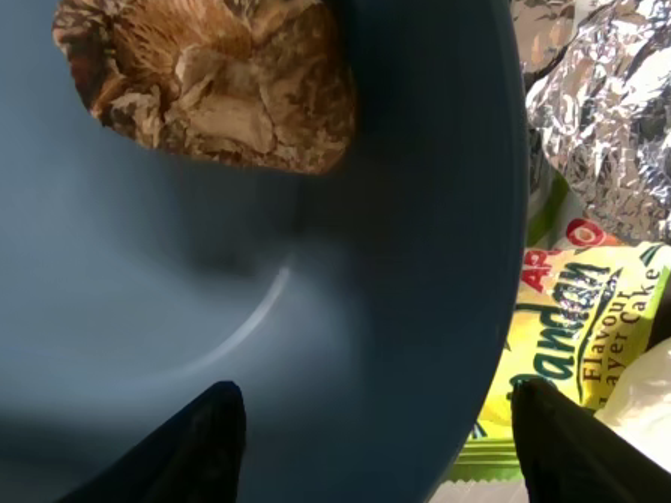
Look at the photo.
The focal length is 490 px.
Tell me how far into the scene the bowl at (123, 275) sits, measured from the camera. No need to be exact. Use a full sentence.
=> The range from the camera to the bowl at (123, 275) is 5 inches.
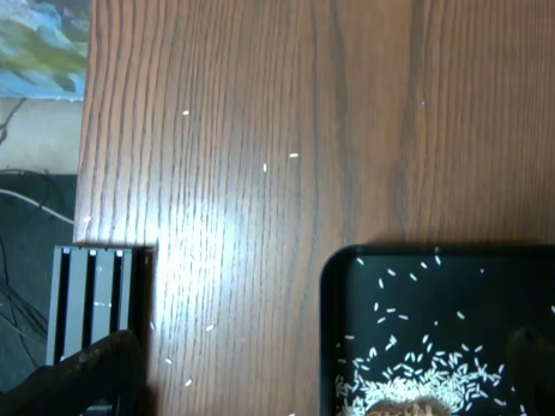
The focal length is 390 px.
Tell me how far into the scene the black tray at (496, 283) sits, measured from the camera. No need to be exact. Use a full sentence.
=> The range from the camera to the black tray at (496, 283) is 11 inches.
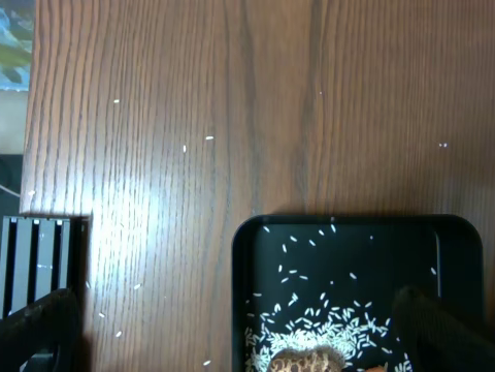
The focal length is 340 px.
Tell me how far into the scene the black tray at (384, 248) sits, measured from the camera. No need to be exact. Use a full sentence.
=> The range from the camera to the black tray at (384, 248) is 11 inches.
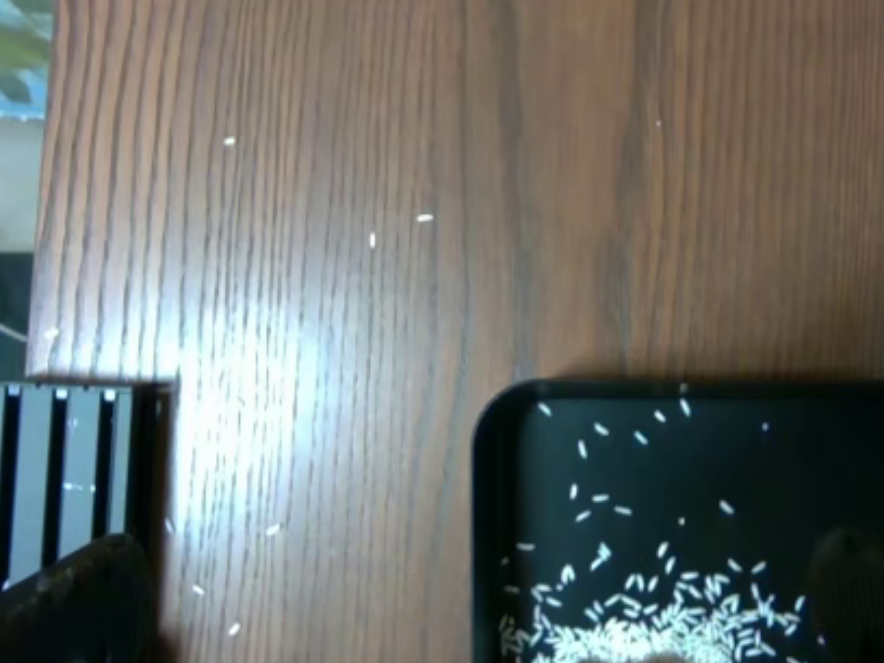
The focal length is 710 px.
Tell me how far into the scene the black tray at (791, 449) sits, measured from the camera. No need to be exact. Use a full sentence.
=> The range from the camera to the black tray at (791, 449) is 11 inches.
